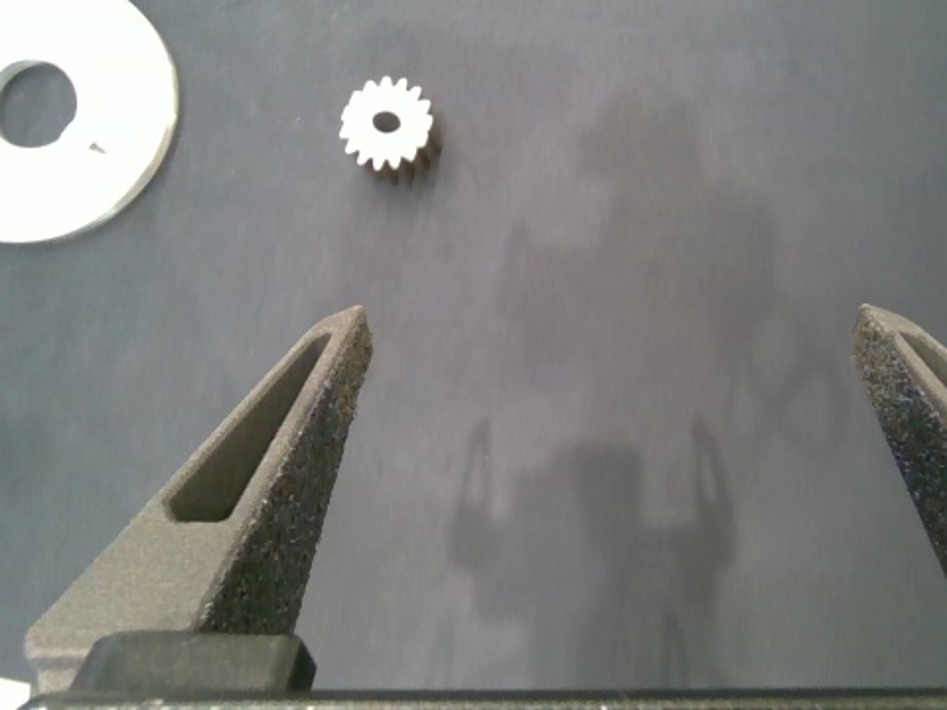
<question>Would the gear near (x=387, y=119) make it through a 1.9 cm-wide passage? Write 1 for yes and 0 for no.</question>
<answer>0</answer>
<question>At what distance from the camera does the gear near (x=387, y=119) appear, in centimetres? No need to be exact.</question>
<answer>30 cm.</answer>
